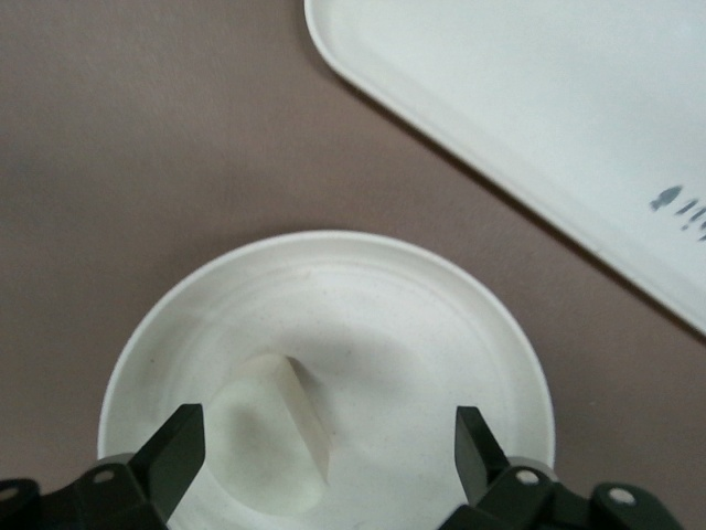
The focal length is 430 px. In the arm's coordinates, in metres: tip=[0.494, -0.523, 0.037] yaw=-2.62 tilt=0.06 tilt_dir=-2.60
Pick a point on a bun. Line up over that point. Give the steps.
Bun: at (276, 435)
Going straight down, the gripper lands at: (329, 394)
Gap right in the picture ≈ -0.020 m
Gap up in the picture ≈ -0.001 m
Picture right, in the arm's axes = (cos(yaw), sin(yaw)) = (cos(-2.62), sin(-2.62)) = (-0.867, -0.498)
Picture up, in the arm's axes = (-sin(yaw), cos(yaw)) = (0.498, -0.867)
Move = gap right × picture right + gap up × picture up = -0.020 × (-0.867, -0.498) + (-0.001) × (0.498, -0.867) = (0.017, 0.011) m
Target = tip + move = (0.494, -0.523) + (0.017, 0.011) = (0.511, -0.512) m
Length of the move = √(0.017² + 0.011²) = 0.02025 m
Already lined up (within 0.02 m)? 0.02025 ≥ 0.02, so no
